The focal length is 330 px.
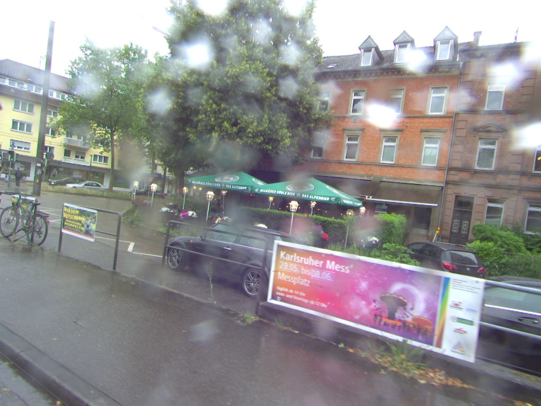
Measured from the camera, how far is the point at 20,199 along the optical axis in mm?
8188

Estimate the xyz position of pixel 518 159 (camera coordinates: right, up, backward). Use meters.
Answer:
(15.23, 2.57, -20.47)

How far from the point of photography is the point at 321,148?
109 ft

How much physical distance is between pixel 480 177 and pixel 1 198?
2419 cm

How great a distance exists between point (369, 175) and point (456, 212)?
20.8 ft

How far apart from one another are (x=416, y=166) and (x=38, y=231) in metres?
22.3

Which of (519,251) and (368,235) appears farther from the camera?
(519,251)

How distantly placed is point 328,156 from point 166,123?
41.0ft

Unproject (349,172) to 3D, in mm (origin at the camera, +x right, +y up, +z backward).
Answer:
(6115, 2294, -25741)

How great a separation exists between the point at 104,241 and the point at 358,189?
679 inches

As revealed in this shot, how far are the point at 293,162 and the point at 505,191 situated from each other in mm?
13370

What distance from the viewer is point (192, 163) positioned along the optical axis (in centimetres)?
2178

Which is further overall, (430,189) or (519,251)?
(430,189)

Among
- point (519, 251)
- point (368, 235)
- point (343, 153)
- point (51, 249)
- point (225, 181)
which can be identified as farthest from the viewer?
point (343, 153)

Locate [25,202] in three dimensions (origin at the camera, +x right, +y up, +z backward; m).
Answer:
(-5.95, 0.02, -8.15)

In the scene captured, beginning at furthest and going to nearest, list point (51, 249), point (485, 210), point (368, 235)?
point (485, 210)
point (368, 235)
point (51, 249)

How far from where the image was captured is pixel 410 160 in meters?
23.7

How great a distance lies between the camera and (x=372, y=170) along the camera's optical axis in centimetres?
2492

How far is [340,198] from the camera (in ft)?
42.7

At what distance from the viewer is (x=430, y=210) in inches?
928

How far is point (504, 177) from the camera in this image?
20.8m

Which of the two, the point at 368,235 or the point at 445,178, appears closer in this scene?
the point at 368,235

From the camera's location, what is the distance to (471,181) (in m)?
21.6
